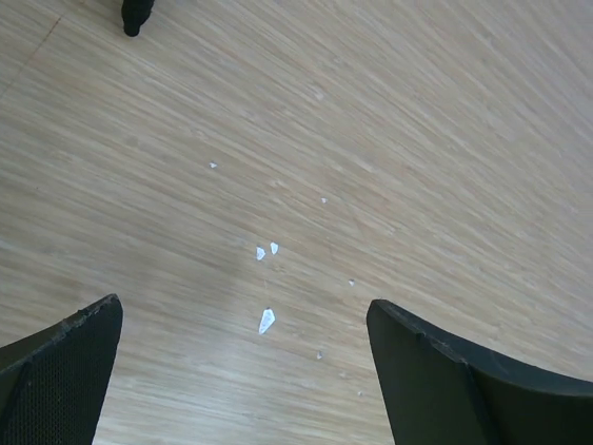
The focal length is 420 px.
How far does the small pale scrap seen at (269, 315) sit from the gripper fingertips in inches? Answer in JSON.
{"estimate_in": 4.2}

